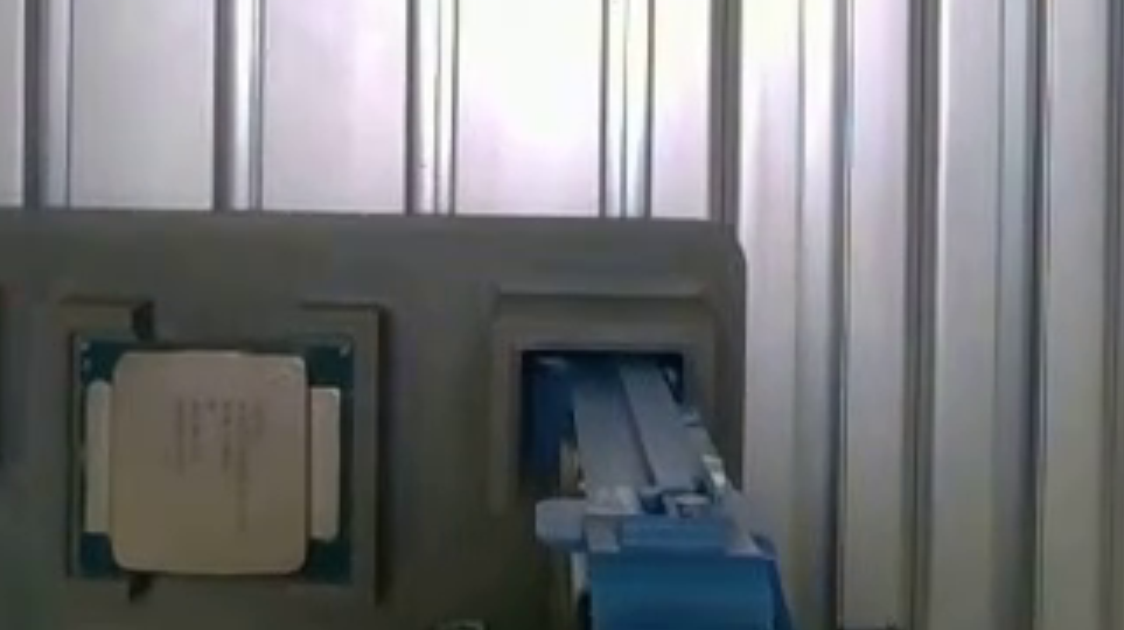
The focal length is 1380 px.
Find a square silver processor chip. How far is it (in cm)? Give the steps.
Location: (215, 453)
Edge pixels: (206, 351), (206, 575)
Size in the image = 575 - 351 = 224 px
True size ≈ 4.3 cm
Distance from the camera = focal length × true size / size in the image = 1380 × 4.3 / 224 = 26.5 cm
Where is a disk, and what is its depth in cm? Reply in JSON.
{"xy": [663, 624], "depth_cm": 11.8}
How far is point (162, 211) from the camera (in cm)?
27.5
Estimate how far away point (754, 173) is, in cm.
27.8
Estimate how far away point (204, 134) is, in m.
0.28
